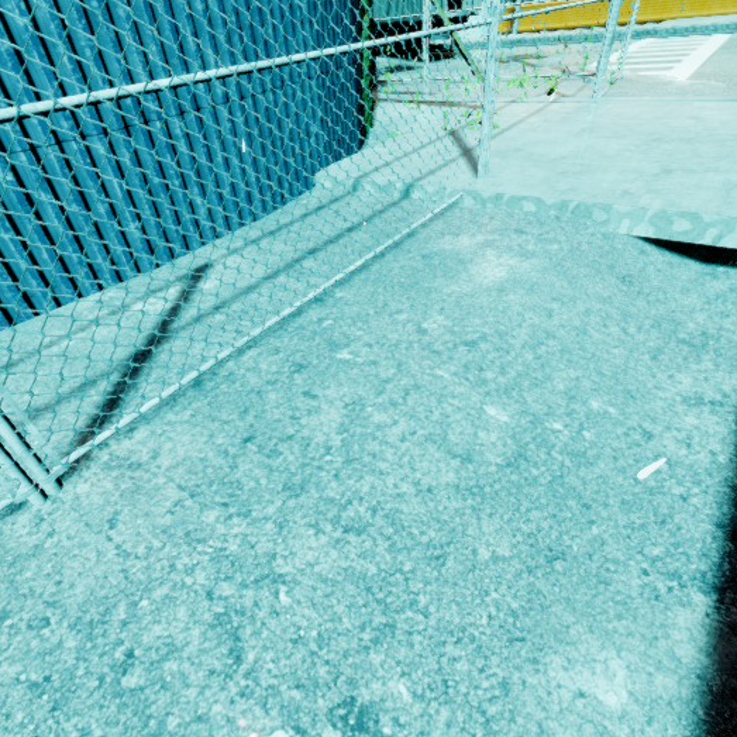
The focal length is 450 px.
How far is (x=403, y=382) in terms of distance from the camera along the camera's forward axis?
2.62m

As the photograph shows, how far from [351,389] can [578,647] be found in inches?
62.8

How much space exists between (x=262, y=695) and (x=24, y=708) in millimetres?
789

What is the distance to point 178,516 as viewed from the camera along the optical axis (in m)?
1.96

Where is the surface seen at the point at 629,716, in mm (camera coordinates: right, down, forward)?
(904, 1214, 1528)

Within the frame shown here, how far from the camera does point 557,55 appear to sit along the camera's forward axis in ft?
56.2

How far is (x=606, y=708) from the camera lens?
1.55 meters

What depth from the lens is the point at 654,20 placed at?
22675mm

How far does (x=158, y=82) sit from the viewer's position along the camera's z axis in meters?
2.04

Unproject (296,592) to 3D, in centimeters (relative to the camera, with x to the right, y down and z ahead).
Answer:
(-28, 87, 167)

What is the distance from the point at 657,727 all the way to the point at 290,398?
208cm

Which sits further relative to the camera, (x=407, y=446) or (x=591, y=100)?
(x=591, y=100)

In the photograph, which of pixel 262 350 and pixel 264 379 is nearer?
pixel 264 379

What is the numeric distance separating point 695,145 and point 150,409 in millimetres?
6432

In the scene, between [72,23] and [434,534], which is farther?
[72,23]

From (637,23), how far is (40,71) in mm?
28613

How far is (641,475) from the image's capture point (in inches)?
71.5

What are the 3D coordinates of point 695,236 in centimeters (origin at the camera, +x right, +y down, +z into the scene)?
(274, -110, 401)

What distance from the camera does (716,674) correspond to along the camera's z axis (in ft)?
5.39

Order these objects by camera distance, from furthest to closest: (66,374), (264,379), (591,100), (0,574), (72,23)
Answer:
(591,100)
(72,23)
(66,374)
(264,379)
(0,574)

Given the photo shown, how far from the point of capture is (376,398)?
8.30 feet

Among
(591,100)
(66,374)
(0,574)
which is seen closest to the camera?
(0,574)

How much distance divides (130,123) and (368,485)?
142 inches
